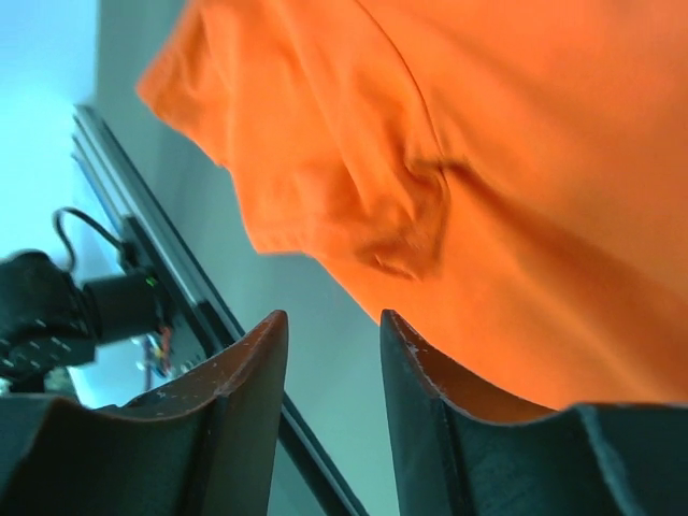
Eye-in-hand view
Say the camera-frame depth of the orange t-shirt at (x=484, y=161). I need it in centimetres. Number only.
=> 14.8
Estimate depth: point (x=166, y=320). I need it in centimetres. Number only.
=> 39.1
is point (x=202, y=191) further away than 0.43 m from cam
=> No.
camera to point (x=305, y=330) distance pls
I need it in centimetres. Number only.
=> 26.2
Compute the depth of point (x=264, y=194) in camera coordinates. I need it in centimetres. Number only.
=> 25.1
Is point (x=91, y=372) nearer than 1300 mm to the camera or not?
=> Yes.
